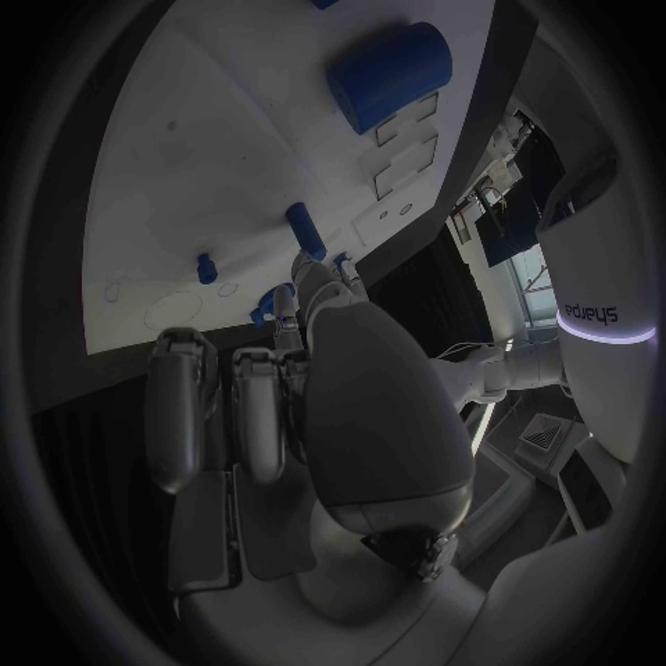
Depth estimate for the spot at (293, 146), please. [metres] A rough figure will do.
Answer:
0.10
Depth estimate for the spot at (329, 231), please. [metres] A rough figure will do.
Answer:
0.21
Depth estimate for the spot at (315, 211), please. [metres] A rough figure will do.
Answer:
0.14
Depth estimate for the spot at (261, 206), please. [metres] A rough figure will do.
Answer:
0.11
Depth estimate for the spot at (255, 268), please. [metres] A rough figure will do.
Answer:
0.17
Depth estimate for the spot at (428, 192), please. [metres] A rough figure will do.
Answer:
0.23
